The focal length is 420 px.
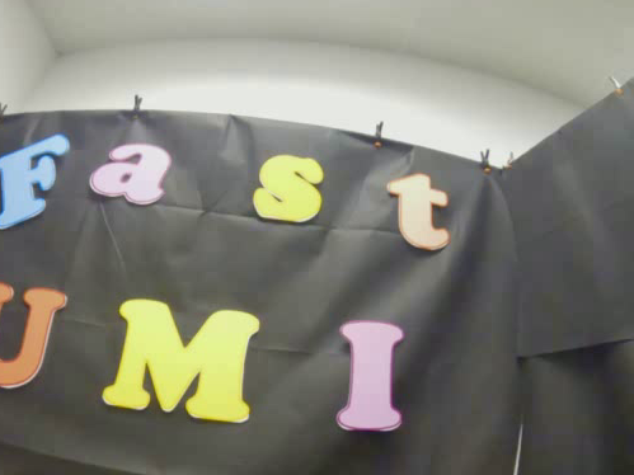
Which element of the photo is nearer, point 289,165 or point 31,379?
point 31,379

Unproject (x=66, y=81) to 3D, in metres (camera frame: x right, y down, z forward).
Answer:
(-1.251, -1.044, 1.752)

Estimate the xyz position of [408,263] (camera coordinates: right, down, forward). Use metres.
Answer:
(0.270, 0.079, 1.189)

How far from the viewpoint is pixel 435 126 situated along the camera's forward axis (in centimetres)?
177.3

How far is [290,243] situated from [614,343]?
0.911 meters

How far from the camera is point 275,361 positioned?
0.965 meters

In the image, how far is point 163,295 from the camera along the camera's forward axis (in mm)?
1001

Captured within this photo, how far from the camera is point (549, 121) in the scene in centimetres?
210.0

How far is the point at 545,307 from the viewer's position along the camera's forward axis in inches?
41.19

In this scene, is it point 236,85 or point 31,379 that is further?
point 236,85

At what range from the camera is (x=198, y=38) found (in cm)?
208.8

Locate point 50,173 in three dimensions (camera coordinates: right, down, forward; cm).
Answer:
(-80.9, -28.0, 108.3)

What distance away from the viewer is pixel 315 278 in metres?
1.111

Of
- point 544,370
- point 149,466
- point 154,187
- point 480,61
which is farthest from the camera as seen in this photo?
point 480,61

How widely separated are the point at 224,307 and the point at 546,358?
898 millimetres

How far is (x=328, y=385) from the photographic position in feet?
3.114

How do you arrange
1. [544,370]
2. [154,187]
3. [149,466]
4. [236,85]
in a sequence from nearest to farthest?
[149,466]
[544,370]
[154,187]
[236,85]

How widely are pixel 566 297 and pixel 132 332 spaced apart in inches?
45.81

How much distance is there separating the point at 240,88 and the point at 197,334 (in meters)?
1.323

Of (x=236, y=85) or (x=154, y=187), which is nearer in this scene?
(x=154, y=187)

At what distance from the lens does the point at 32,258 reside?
0.941 meters

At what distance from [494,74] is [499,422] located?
7.806ft

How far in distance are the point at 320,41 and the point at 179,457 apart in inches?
94.97
